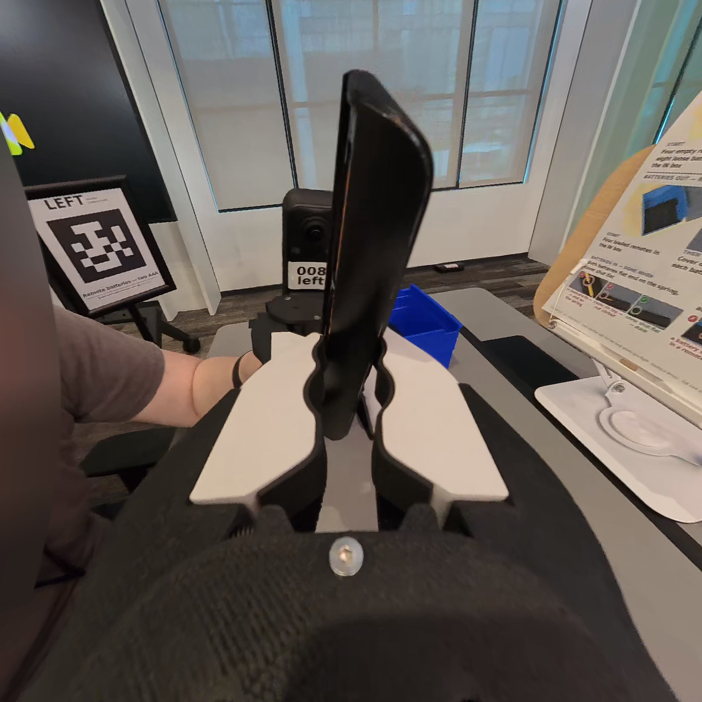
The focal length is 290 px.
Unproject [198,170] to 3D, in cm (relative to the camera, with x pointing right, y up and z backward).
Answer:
(-123.1, 145.8, -237.4)

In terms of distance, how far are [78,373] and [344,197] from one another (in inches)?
14.94

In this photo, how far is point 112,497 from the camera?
1180 mm

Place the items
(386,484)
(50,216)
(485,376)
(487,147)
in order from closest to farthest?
(386,484)
(485,376)
(50,216)
(487,147)

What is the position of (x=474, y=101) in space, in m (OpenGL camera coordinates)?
(1.070, 2.164, -2.554)

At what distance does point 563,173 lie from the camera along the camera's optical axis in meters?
2.73

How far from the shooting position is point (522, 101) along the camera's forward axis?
261.5 centimetres

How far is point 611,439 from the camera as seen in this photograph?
407 mm

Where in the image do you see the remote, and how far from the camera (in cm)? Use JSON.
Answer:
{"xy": [374, 243], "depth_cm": 8.5}

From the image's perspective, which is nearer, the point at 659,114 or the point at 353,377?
the point at 353,377

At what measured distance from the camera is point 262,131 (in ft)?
7.81

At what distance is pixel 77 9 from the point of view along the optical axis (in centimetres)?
91.7

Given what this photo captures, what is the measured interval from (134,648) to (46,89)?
1656 mm

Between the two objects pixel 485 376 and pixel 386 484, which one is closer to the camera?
pixel 386 484

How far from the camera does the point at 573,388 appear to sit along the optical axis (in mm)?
492

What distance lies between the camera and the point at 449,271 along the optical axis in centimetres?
310.4

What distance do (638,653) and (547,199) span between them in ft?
12.52

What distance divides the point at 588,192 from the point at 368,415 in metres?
3.77
